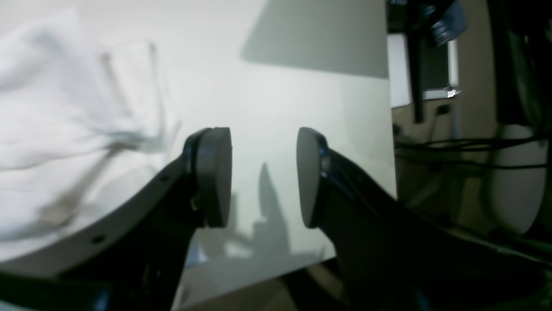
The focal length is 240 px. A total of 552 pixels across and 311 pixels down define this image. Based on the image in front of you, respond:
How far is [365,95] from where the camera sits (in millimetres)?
250

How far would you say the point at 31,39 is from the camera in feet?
0.469

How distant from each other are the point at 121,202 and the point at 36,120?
0.072m

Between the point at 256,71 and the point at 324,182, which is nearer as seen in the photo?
the point at 324,182

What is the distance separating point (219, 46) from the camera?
18.9cm

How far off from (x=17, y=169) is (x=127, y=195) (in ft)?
0.208

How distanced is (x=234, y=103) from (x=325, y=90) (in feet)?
0.302

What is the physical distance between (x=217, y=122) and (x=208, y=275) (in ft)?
0.409

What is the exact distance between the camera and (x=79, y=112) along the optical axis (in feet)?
0.510

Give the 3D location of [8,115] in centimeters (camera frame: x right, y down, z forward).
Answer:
(-16.4, -2.5, 14.1)

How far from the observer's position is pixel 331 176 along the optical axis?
0.264 ft

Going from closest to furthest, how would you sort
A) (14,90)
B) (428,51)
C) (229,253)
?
(14,90)
(229,253)
(428,51)

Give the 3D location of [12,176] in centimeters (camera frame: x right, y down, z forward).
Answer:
(-16.4, 1.3, 14.4)

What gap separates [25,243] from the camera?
5.85 inches

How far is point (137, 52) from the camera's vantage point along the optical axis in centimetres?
16.7

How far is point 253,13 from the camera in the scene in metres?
0.199

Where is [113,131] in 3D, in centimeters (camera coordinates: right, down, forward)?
(-11.3, -1.7, 16.4)

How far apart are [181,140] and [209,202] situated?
0.109 metres

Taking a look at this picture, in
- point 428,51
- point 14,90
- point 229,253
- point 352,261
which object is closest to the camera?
point 352,261

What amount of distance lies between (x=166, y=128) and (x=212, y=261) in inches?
4.43

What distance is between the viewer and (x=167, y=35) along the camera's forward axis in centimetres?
17.4

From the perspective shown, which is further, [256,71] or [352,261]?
[256,71]
